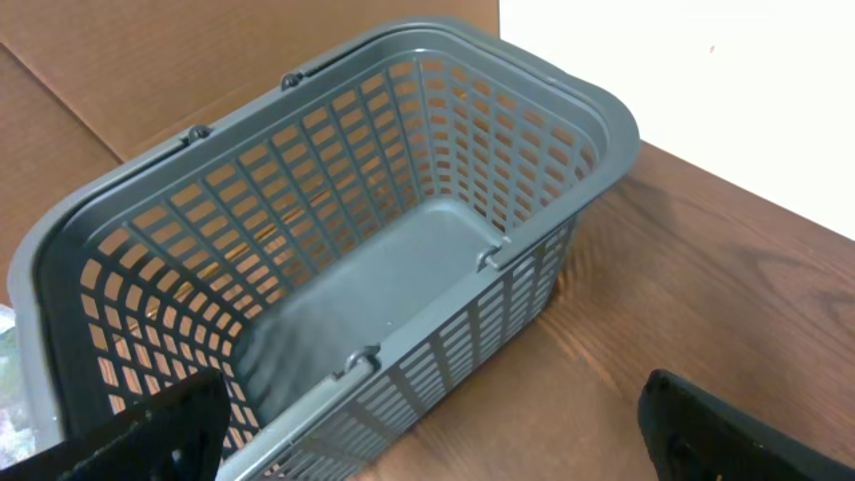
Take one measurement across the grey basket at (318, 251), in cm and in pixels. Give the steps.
Physical span ≈ 42.0 cm
Opposite edges: (36, 431), (622, 106)
Span in the image = √((622 - 36)² + (431 - 106)²) = 670 px
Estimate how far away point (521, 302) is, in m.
0.403
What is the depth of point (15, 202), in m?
0.470
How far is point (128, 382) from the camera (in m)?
0.361
